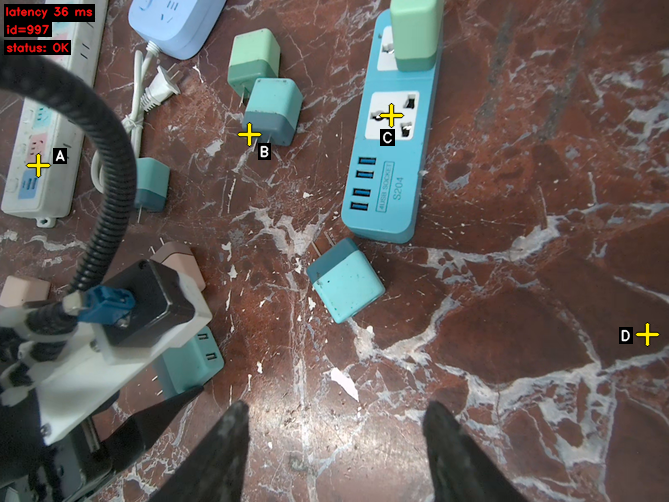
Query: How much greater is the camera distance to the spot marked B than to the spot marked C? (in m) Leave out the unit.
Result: 0.052
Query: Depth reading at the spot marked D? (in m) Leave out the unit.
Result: 0.165
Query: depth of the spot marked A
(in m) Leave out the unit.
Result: 0.331
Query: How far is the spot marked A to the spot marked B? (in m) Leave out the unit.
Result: 0.282
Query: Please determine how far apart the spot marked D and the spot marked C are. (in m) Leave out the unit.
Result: 0.199
